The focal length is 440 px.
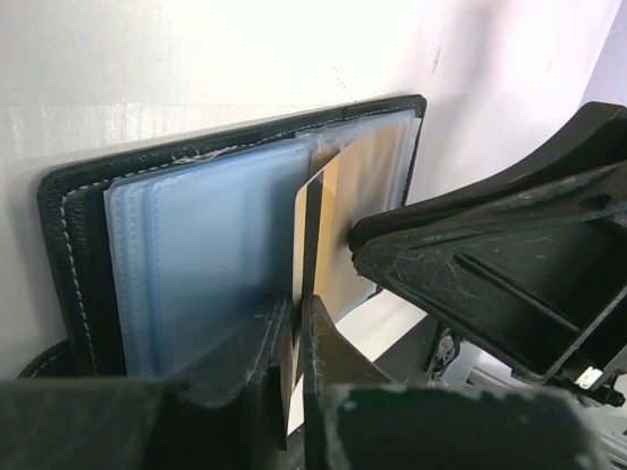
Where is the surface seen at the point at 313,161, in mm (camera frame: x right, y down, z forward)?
(0, -23, 139)

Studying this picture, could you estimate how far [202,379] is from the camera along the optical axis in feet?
0.242

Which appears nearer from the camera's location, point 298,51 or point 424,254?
point 298,51

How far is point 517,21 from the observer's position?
0.264 meters

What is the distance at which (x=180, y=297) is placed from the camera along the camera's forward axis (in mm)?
113

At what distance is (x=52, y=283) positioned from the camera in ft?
0.298

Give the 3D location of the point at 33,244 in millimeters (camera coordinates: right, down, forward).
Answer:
(-54, 2, 85)

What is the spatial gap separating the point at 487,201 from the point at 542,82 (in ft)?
0.851

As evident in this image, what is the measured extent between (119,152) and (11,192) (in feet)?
0.071

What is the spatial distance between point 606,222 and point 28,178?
0.546 ft

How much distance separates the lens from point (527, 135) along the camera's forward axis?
40.2 cm

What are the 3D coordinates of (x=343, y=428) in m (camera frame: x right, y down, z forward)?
(0.002, 0.014, 0.031)

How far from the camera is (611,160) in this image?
0.177 m

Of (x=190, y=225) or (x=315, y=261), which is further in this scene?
(x=315, y=261)

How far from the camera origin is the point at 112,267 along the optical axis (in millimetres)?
95

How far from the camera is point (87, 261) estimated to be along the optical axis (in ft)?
0.297

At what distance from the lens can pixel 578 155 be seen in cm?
17.7

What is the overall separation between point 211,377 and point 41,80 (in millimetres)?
59

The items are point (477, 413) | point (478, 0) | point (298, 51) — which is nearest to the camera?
point (477, 413)

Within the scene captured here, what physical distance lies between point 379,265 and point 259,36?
0.087 metres

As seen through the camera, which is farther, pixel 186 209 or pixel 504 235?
pixel 504 235

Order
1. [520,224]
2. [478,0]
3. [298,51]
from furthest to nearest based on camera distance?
[478,0] > [520,224] > [298,51]

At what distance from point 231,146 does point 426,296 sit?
0.092 metres
